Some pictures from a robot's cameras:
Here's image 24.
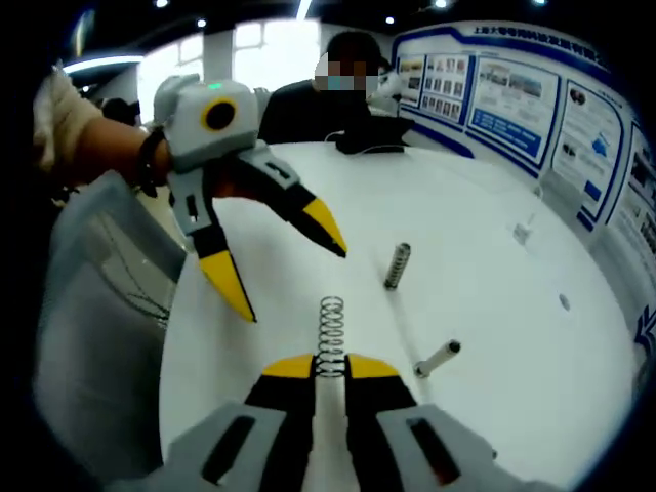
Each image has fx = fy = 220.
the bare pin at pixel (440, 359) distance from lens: 13 cm
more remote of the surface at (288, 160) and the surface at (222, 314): the surface at (288, 160)
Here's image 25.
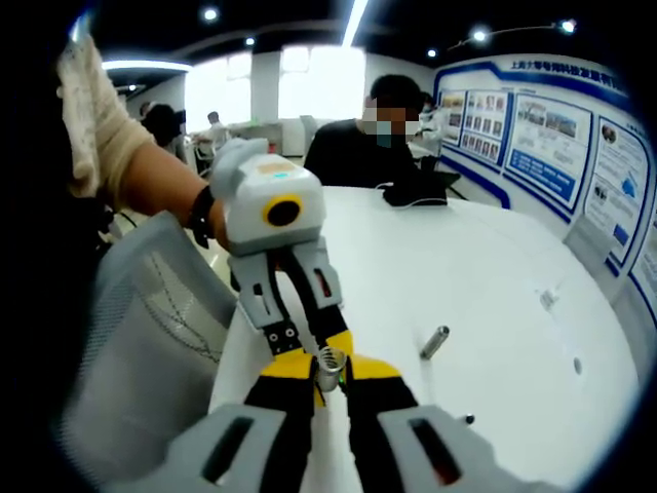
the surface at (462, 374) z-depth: 20 cm
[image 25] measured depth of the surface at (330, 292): 16 cm
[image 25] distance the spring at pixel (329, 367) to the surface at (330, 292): 6 cm
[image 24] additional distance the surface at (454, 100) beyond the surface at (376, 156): 143 cm
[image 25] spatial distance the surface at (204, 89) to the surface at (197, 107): 44 cm
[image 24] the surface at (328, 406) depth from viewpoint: 14 cm
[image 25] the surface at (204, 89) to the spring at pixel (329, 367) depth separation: 298 cm
